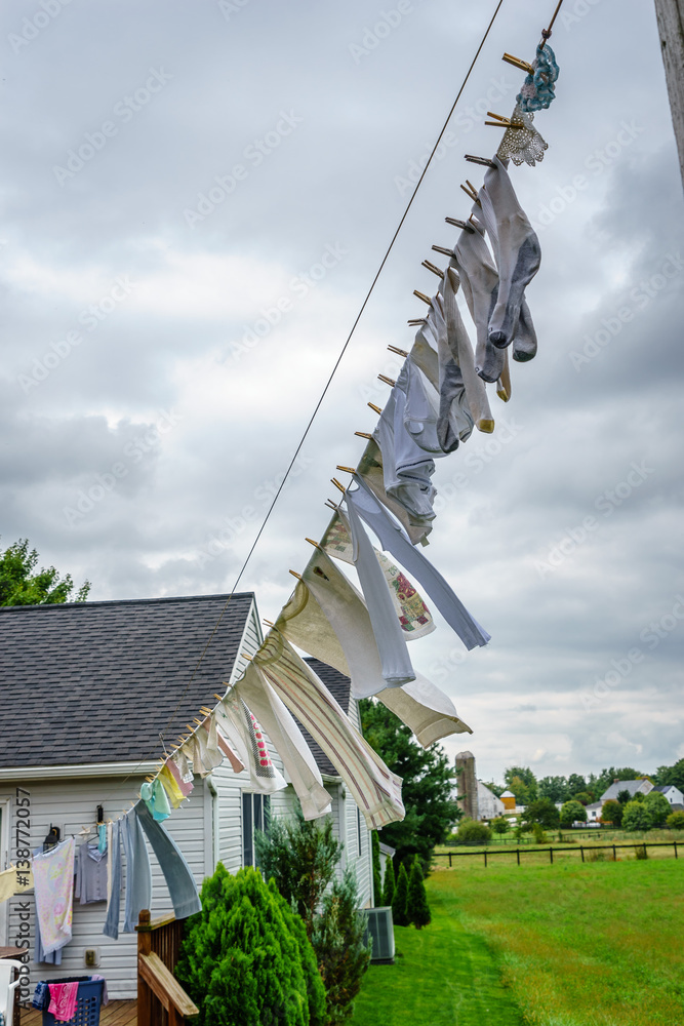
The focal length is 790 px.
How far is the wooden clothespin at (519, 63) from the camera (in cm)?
225.2
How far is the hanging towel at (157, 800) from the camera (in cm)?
696.9
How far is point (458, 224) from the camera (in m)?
2.637
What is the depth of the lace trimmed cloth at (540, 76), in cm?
228.1
